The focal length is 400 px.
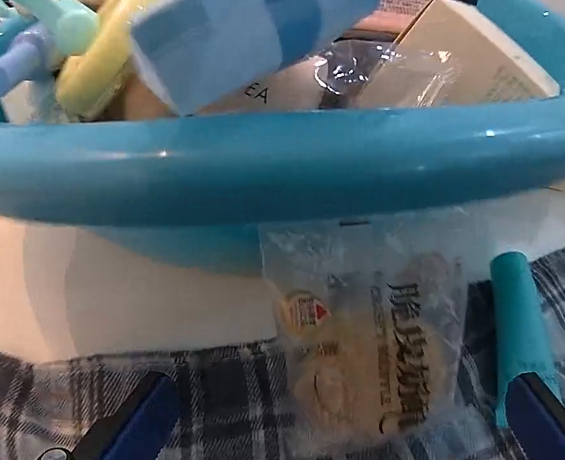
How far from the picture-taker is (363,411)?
9.2 centimetres

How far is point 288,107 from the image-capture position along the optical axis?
0.12m

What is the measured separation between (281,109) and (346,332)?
66 mm

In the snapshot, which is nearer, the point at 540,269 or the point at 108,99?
the point at 108,99

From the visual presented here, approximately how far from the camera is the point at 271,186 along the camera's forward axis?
5.4 centimetres

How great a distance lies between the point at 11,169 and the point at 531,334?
151 millimetres

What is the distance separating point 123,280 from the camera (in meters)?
0.16

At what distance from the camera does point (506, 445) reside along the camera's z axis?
0.326ft

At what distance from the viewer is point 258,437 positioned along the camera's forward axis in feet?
0.36

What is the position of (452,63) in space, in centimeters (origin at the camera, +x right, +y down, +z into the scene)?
(5.0, -5.2, 10.5)

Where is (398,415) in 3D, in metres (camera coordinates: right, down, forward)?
(0.029, 0.048, 0.092)

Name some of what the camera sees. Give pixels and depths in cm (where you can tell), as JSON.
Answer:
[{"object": "clear snack bag", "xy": [376, 341]}, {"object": "teal tube", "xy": [520, 334], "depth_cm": 11.4}, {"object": "blue basin", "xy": [279, 174], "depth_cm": 5.4}]

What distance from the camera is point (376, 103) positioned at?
116mm

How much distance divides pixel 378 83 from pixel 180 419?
12.5 centimetres

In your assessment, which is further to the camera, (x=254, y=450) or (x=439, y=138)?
(x=254, y=450)

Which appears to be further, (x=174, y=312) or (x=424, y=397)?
(x=174, y=312)

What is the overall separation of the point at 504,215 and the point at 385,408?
5.32 inches

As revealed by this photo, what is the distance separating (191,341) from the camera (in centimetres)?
13.9
